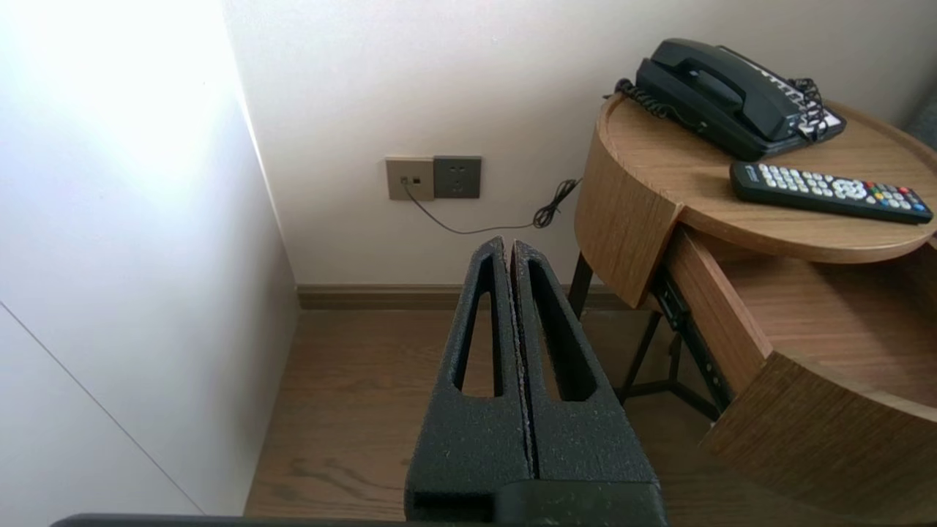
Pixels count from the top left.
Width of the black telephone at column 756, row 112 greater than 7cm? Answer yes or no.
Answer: yes
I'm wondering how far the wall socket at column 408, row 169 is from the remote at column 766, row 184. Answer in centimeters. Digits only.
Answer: 57.9
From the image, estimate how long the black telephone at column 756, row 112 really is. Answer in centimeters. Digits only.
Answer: 23.7
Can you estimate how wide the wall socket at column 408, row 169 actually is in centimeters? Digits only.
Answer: 8.5
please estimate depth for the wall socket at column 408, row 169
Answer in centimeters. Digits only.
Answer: 87.0
